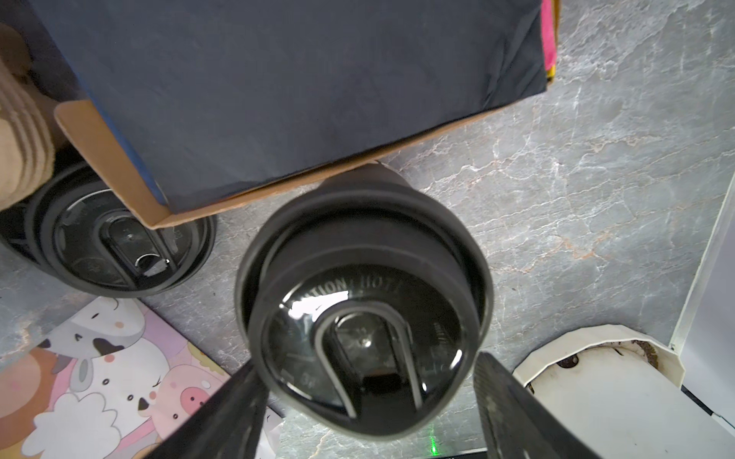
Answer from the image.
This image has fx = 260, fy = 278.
**Question:** Distance from camera: which is greater, the point at <565, 254> or the point at <348, 303>?
**Answer:** The point at <565, 254>.

**Question:** Distance from camera: which is greater, the point at <515, 319> or the point at <299, 352>?
**Answer:** The point at <515, 319>.

**Question:** Distance from camera: which is greater, the point at <505, 435> or the point at <166, 127>?
**Answer:** The point at <166, 127>.

**Question:** Depth of the point at <648, 134> from the viewer? No need to be exact.
**Answer:** 0.17 metres.

**Question:** need distance the point at <166, 127> to the point at <515, 319>
No need to be exact.
**Answer:** 0.29 metres.

**Question:** How far is it from the point at <348, 303> over to the point at <505, 435>? No need to be exact.
**Answer:** 0.06 metres.

